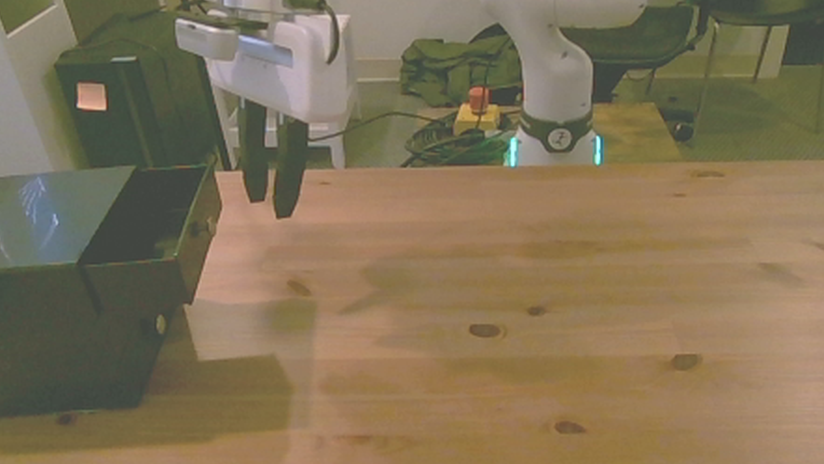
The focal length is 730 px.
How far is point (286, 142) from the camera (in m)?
0.61
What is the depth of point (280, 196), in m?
0.63
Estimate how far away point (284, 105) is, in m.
0.59
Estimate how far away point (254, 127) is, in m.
0.67
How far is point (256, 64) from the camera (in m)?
0.62
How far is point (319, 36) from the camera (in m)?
0.55
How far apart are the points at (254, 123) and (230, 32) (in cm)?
8.4
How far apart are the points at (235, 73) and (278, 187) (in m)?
0.11
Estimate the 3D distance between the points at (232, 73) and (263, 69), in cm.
6.5
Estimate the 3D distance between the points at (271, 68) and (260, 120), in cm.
9.0
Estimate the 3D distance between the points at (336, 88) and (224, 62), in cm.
16.0
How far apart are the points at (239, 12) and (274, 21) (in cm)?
4.0
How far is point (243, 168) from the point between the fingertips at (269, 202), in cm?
4.2
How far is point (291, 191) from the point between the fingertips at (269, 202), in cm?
4.7
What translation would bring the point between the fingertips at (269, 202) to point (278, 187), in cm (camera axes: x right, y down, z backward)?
1.9, -1.2, 4.4
